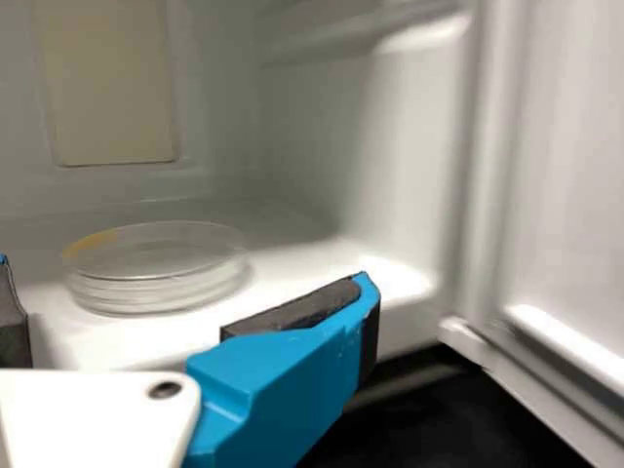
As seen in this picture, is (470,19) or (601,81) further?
(470,19)

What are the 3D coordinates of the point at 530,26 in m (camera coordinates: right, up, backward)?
(0.087, 0.079, -0.172)

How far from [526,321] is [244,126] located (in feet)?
1.053

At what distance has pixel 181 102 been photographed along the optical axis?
0.411 m

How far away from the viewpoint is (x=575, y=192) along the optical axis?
167 mm

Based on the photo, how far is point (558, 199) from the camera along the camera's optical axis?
6.92 inches

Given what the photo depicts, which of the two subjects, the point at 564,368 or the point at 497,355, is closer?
the point at 564,368

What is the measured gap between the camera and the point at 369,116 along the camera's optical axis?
10.85 inches

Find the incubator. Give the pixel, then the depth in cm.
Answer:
[391,147], 26.0 cm

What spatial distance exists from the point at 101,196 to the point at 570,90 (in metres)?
0.373

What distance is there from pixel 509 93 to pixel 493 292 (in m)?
0.095

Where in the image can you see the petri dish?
(156, 260)

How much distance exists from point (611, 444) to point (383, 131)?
18.5 centimetres

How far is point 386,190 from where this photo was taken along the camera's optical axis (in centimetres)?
27.1

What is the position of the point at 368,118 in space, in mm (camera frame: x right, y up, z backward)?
(37, 71, -277)

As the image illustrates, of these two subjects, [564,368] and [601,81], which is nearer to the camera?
[601,81]

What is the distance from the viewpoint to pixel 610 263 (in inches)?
6.19

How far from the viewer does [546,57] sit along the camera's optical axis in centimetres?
16.8

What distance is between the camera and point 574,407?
17.8 cm
